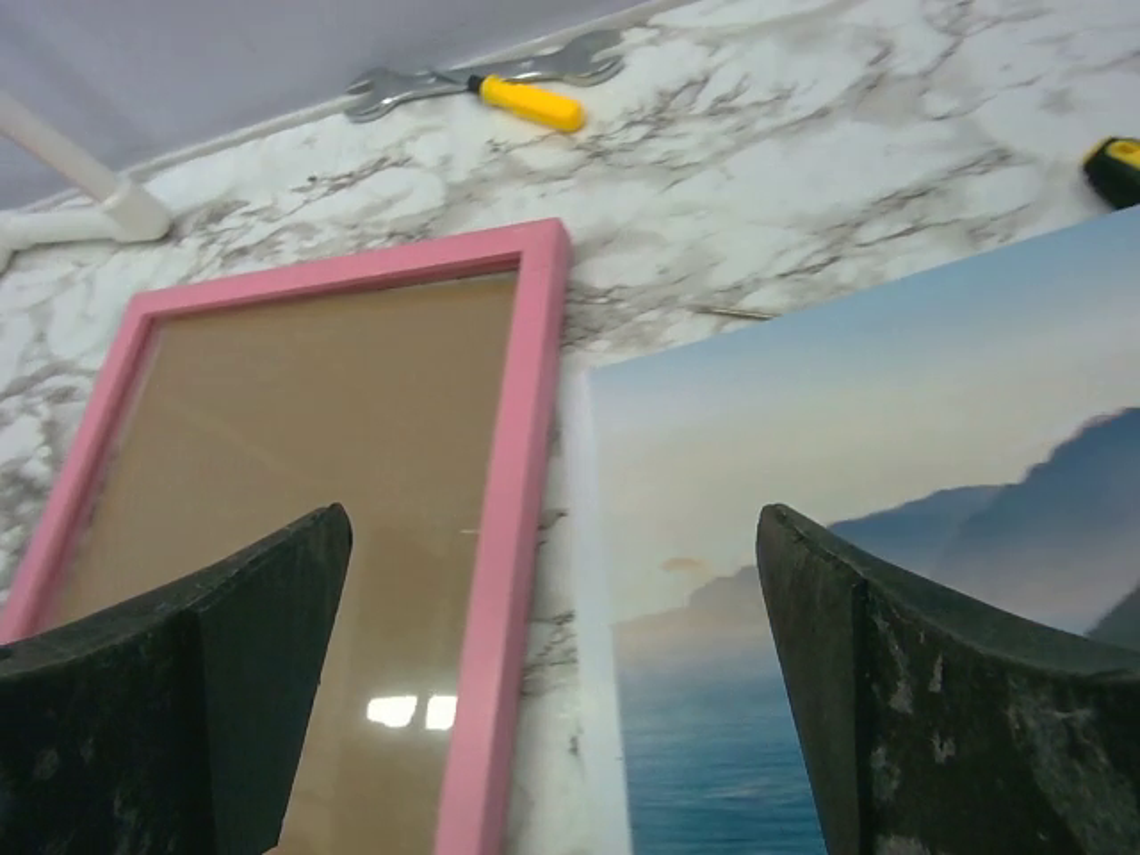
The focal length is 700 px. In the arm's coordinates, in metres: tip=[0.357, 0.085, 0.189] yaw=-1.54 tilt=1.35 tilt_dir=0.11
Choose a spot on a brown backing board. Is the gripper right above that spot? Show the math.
Brown backing board: pixel (278, 410)
Spot straight below the gripper: (701, 651)
Error right in the picture ≈ -0.243 m
Error up in the picture ≈ 0.158 m
Picture right, in the arm's axes = (cos(yaw), sin(yaw)) = (cos(-1.54), sin(-1.54)) = (0.031, -1.000)
Picture up, in the arm's axes = (-sin(yaw), cos(yaw)) = (1.000, 0.031)
Move = error right · picture right + error up · picture up = -0.243 · (0.031, -1.000) + 0.158 · (1.000, 0.031) = (0.150, 0.248) m
Goal = tip + move = (0.357, 0.085) + (0.150, 0.248) = (0.507, 0.333) m
Distance to move = √(0.150² + 0.248²) = 0.290 m
Lined up (within 0.02 m)? 0.290 ≥ 0.02, so no
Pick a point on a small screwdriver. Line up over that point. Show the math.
Small screwdriver: pixel (556, 111)
Spot straight below the gripper: (701, 651)
Error right in the picture ≈ -0.057 m
Error up in the picture ≈ 0.334 m
Picture right, in the arm's axes = (cos(yaw), sin(yaw)) = (cos(-1.54), sin(-1.54)) = (0.031, -1.000)
Picture up, in the arm's axes = (-sin(yaw), cos(yaw)) = (1.000, 0.031)
Move = error right · picture right + error up · picture up = -0.057 · (0.031, -1.000) + 0.334 · (1.000, 0.031) = (0.332, 0.067) m
Goal = tip + move = (0.357, 0.085) + (0.332, 0.067) = (0.689, 0.152) m
Distance to move = √(0.332² + 0.067²) = 0.339 m
Lined up to begin with (within 0.02 m)? 0.339 ≥ 0.02, so no
